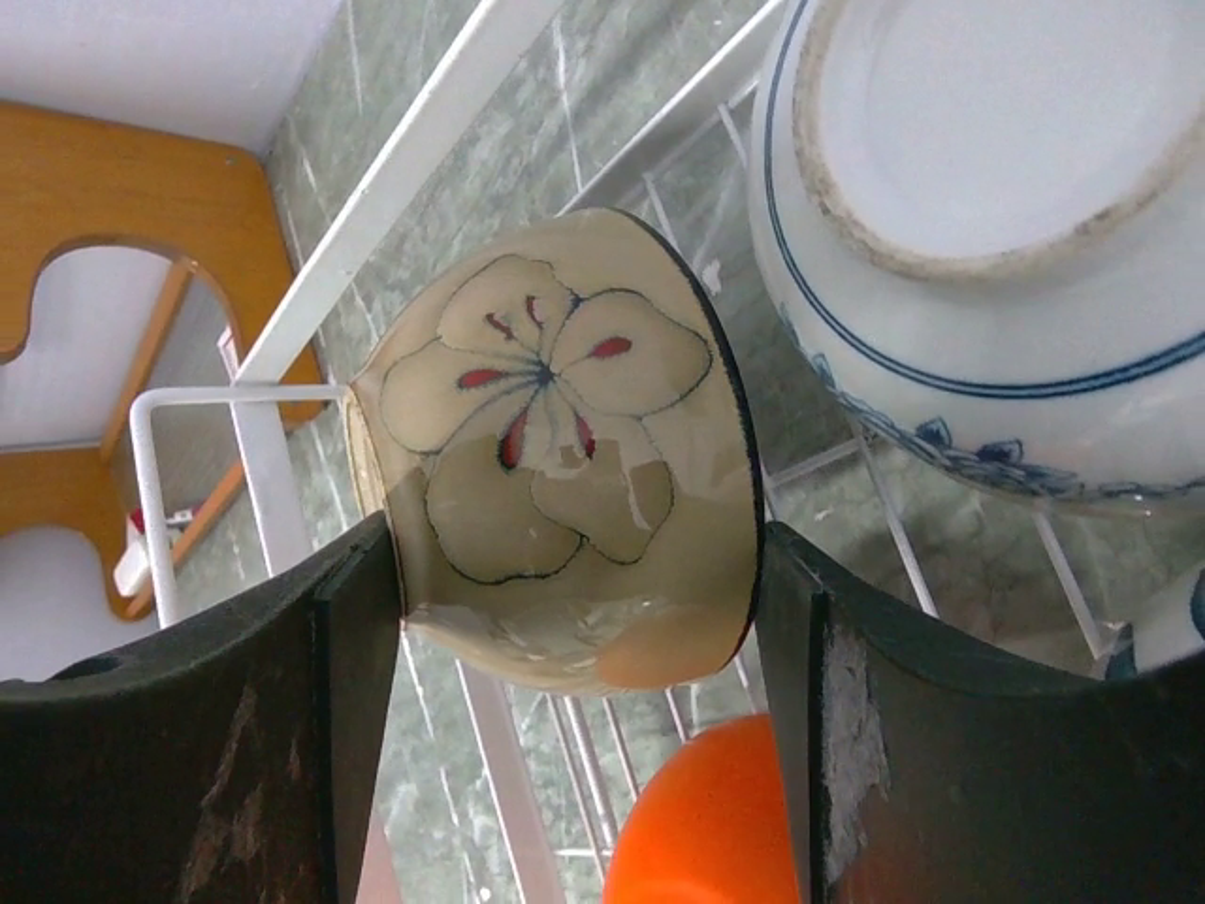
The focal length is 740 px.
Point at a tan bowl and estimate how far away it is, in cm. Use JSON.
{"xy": [556, 452], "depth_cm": 12.4}
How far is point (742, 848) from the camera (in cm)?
15.3
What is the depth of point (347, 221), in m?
0.17
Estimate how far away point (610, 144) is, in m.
0.26
